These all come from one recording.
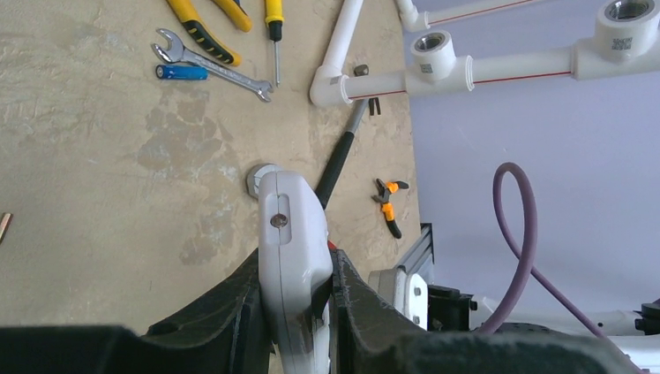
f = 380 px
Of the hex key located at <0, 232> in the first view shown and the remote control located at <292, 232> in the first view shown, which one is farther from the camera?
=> The hex key.
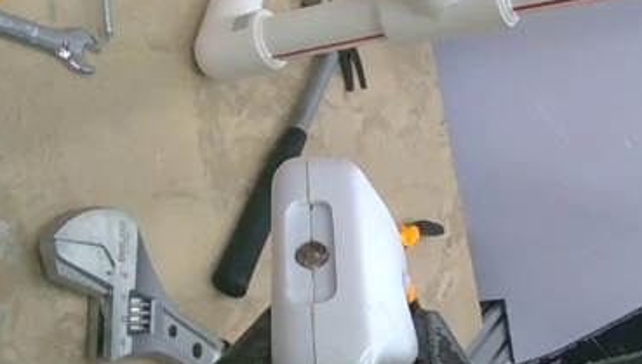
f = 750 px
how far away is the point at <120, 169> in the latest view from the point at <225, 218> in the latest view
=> ~81 mm.
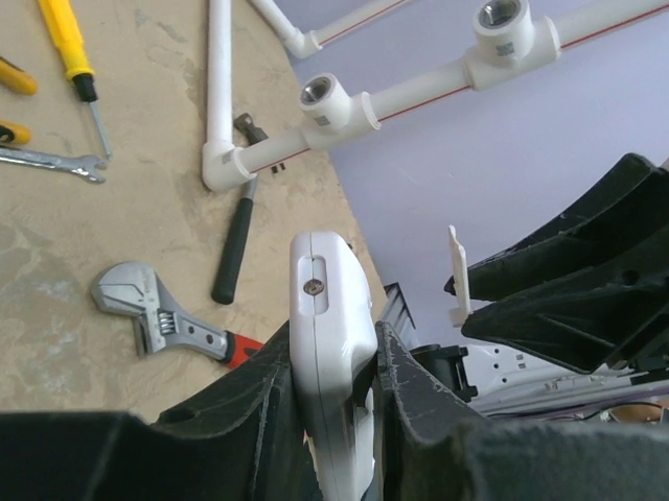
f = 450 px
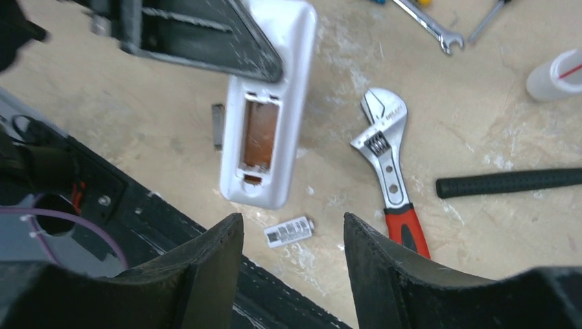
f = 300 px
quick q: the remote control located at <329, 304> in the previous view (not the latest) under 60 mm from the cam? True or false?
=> False.
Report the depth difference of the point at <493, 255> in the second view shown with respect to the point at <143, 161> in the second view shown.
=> ~438 mm.
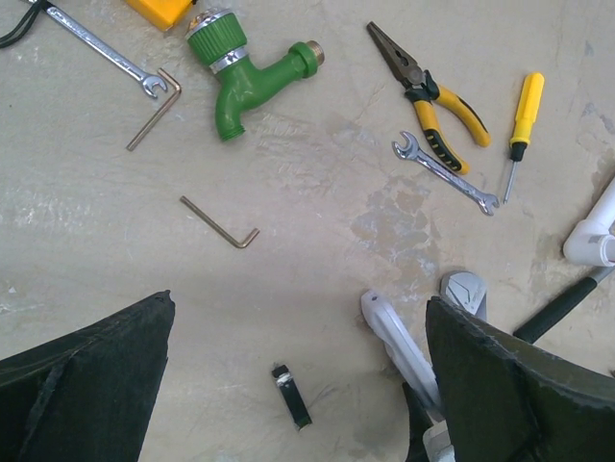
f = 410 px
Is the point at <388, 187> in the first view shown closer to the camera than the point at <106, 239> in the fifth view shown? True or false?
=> False.
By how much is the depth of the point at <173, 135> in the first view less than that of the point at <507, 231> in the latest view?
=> 134 mm.
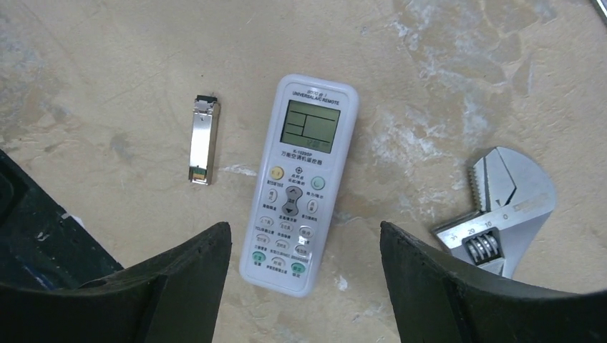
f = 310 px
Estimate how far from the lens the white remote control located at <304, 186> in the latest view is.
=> ~183 mm.
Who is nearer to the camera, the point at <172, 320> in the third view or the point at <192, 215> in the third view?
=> The point at <172, 320> in the third view.
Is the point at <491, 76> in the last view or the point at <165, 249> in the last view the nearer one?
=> The point at <491, 76> in the last view.
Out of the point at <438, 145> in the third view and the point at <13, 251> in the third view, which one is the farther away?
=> The point at <438, 145> in the third view.
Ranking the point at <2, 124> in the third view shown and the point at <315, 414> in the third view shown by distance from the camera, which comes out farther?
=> The point at <2, 124> in the third view shown.
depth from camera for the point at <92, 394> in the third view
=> ~293 mm.
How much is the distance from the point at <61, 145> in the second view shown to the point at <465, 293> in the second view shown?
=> ~504 mm.
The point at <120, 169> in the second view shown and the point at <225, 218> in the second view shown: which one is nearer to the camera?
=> The point at <120, 169> in the second view shown.
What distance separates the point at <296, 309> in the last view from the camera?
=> ~213 mm.
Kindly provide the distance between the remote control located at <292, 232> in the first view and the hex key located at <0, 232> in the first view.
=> ~184 mm.
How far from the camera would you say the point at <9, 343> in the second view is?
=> ~313 mm.
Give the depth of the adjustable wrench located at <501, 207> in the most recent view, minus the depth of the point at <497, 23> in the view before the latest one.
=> -249 mm.
